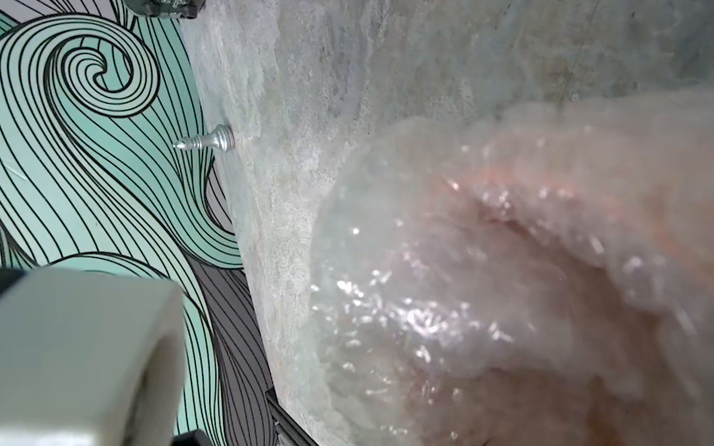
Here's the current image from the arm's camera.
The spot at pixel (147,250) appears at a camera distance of 64.2 cm.
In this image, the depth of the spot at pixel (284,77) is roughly 34.9 cm.
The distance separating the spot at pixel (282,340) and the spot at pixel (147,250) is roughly 24.2 cm.
